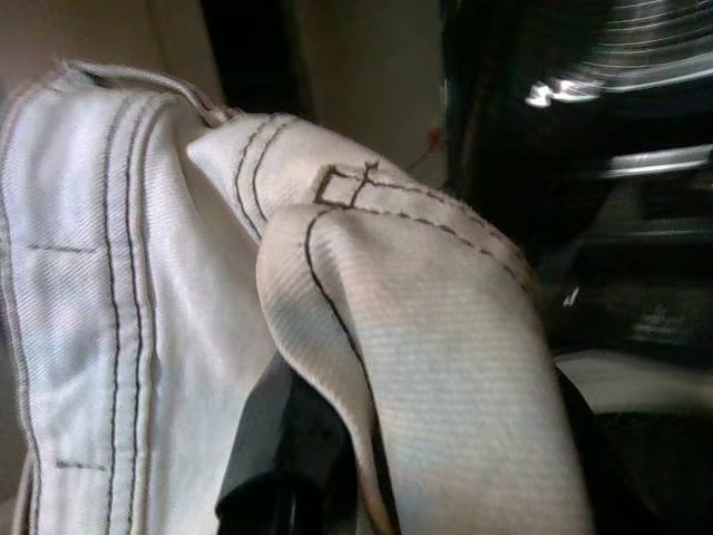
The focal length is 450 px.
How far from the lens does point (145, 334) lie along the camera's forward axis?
99mm

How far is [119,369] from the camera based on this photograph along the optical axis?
0.099 metres

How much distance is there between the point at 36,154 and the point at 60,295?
0.033 metres

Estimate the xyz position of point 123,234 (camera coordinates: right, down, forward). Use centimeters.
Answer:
(-5.1, -0.6, 9.8)

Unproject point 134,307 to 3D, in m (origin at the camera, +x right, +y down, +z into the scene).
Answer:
(-0.049, 0.010, 0.099)

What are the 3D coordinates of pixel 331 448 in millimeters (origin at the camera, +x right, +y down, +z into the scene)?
(-3, 23, 56)

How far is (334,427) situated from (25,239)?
0.285 ft

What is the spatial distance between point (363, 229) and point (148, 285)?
58mm

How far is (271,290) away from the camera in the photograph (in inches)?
2.53

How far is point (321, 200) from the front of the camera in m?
0.076

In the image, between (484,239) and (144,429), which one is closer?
(484,239)

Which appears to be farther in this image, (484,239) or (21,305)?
(21,305)

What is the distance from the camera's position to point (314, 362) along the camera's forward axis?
62mm

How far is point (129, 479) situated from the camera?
98mm

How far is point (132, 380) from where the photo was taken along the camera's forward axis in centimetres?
9.9

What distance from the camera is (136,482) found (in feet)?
0.321

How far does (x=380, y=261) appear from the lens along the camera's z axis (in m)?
0.061

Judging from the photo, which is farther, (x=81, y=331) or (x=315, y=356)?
(x=81, y=331)

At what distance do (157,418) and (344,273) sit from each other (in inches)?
2.60

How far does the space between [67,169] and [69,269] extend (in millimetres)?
23

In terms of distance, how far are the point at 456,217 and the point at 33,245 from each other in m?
0.093
